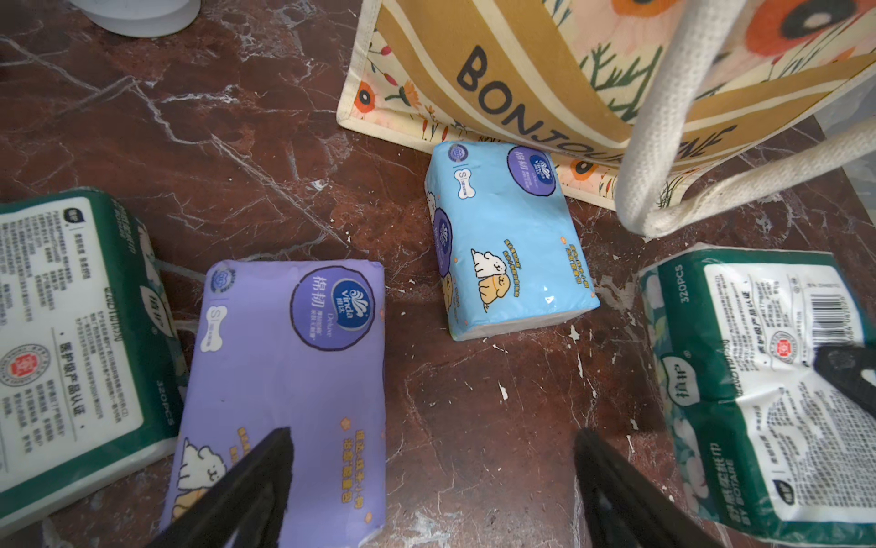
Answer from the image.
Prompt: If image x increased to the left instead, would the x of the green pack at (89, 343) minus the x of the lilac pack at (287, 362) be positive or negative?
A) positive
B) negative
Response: A)

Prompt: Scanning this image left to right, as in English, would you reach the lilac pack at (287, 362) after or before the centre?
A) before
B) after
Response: A)

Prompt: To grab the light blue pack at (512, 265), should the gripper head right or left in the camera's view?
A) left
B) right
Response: B)

